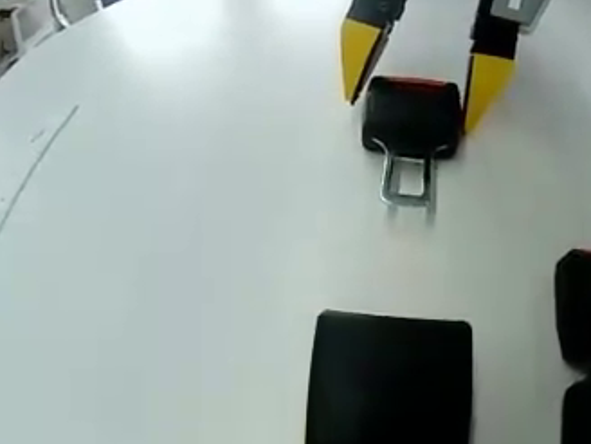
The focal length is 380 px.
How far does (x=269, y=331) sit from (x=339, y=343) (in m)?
0.047

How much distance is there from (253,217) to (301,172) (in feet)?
0.111

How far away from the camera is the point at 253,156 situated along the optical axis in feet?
0.676

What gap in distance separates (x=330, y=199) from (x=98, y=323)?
12.7 centimetres

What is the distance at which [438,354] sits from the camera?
0.321 feet

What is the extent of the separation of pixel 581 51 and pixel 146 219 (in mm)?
363

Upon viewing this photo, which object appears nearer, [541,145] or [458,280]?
[458,280]

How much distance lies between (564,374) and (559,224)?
7.4 cm

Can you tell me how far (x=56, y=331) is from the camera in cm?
17.0

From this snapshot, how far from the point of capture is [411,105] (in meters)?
0.182

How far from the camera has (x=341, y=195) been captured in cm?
17.8

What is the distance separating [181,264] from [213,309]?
31mm

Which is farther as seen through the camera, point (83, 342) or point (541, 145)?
point (541, 145)

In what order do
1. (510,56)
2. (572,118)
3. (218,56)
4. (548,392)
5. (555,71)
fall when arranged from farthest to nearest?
(218,56), (555,71), (572,118), (510,56), (548,392)

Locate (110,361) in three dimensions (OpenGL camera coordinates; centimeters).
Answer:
(-8.7, -5.6, -15.2)

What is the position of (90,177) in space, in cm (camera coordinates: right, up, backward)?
(-13.9, 3.9, -23.4)

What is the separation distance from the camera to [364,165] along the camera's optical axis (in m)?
0.187

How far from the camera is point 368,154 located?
191 millimetres

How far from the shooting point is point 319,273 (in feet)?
0.511

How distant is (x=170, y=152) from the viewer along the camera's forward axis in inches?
8.86

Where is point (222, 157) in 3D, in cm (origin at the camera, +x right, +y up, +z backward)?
(-4.1, 3.7, -21.0)

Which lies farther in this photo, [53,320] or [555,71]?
[555,71]

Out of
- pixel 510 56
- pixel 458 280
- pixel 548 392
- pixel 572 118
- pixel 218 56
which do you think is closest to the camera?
pixel 548 392
